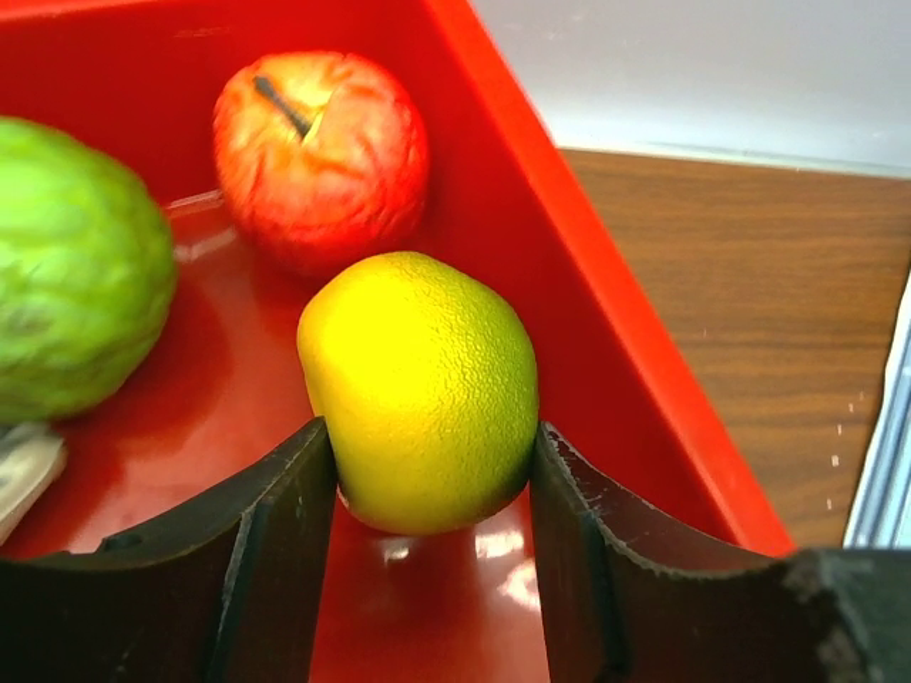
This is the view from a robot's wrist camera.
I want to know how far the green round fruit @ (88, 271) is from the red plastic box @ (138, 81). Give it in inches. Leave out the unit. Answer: 2.6
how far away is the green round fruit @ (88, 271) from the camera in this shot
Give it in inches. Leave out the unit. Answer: 4.8
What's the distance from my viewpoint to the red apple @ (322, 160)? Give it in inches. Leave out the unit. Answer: 5.7
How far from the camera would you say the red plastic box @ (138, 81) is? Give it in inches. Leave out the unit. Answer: 6.0
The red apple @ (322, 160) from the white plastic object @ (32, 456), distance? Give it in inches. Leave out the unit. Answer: 4.1
